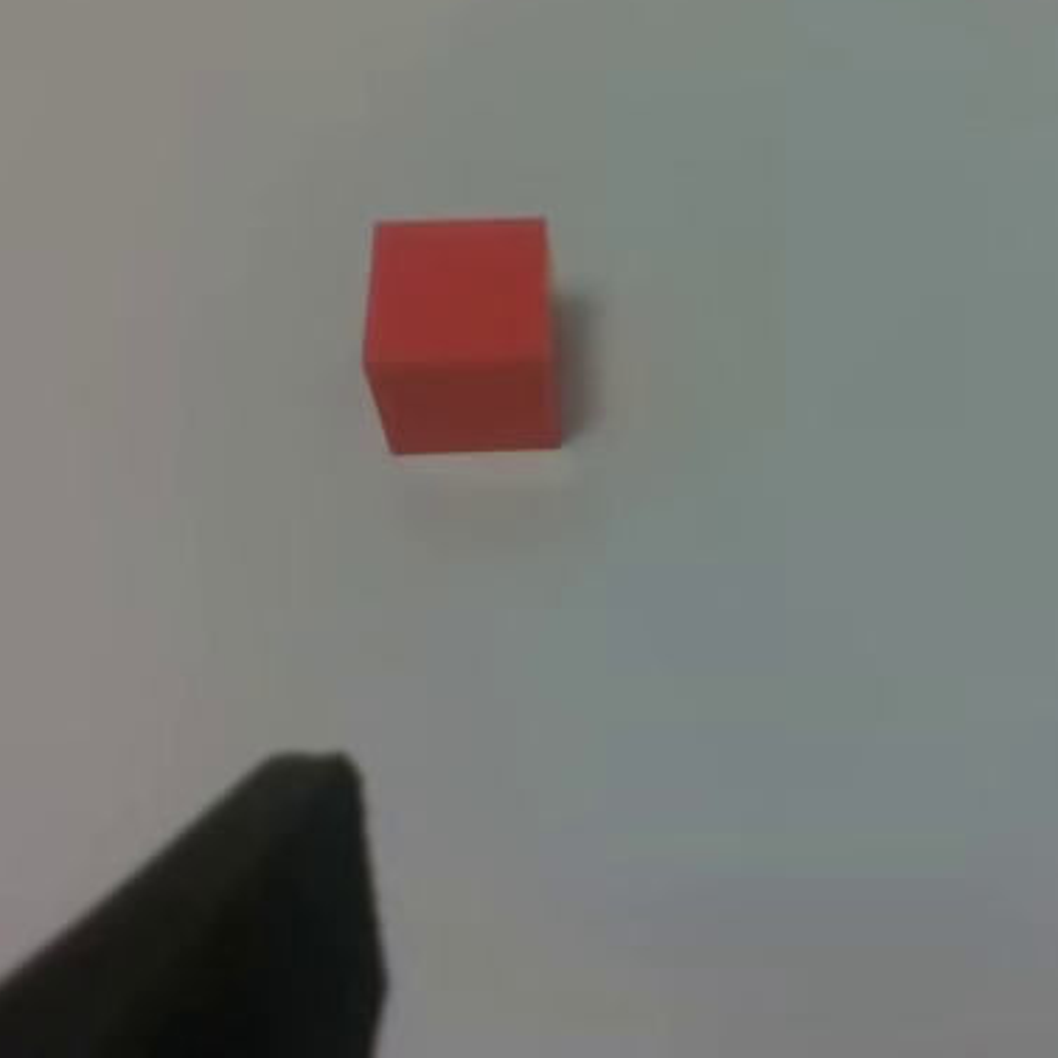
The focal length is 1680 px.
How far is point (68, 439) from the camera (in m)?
0.409
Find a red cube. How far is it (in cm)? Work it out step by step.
Position in the image: (458, 355)
Endpoints: (456, 223), (465, 450)
Size in pixels = √((465 − 456)² + (450 − 223)²) = 227 px
Actual size ≈ 5.4 cm
Distance from the camera = focal length × actual size ÷ size in pixels = 1680 × 5.4 ÷ 227 = 40.0 cm
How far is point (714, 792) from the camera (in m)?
0.356
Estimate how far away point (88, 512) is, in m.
0.396
